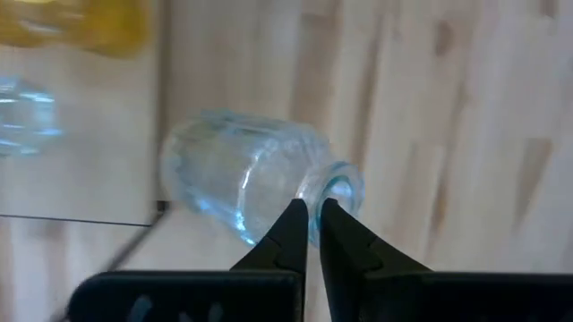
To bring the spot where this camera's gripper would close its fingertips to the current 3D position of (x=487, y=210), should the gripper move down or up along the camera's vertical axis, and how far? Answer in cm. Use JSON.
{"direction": "down", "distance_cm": 3.5}

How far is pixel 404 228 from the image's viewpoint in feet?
1.076

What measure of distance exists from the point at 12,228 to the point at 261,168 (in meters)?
0.315

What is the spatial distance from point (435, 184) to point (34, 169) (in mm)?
390

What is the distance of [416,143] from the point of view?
1.021ft

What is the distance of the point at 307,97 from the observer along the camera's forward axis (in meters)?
0.296

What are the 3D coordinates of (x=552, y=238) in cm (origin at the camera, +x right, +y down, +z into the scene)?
(31.4, 8.9, 34.1)

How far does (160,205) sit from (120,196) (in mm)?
52

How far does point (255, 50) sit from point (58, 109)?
179 millimetres

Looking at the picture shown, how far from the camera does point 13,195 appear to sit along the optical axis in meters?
0.250

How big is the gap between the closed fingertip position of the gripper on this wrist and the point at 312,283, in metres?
0.254

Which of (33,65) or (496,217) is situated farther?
(496,217)

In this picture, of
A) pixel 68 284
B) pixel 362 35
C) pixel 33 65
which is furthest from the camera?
pixel 68 284

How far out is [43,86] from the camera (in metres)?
0.236

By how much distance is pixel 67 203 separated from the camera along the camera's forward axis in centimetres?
25.4

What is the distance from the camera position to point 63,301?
318 millimetres

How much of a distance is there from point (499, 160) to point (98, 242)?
44.7cm

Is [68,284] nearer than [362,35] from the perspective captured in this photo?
No

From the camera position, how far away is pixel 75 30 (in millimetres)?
231

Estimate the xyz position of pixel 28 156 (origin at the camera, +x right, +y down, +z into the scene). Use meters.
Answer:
(-0.222, -0.007, 0.245)

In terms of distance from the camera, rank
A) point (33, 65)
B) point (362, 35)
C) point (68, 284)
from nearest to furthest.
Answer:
point (33, 65)
point (362, 35)
point (68, 284)

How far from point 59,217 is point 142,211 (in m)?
0.073

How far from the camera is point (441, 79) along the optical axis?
0.985ft

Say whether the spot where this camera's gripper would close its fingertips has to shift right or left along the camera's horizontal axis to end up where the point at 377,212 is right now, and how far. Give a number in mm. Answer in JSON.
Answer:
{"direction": "right", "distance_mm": 89}

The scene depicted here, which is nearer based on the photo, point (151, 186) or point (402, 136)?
point (151, 186)

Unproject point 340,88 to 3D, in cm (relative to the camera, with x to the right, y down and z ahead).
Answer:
(5.4, -7.7, 29.6)

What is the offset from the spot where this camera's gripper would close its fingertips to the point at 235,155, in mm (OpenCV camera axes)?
(-40, -24, 58)
